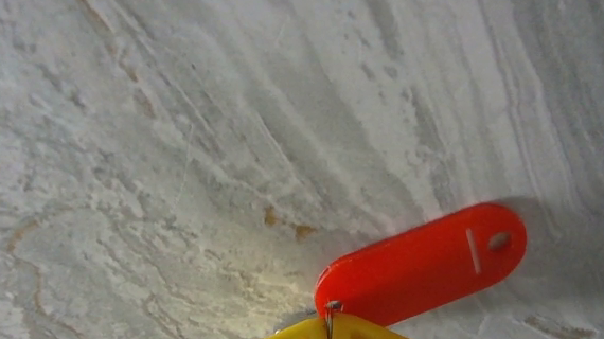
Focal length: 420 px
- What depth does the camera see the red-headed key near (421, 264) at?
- 91 mm
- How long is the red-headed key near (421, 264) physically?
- 50 mm
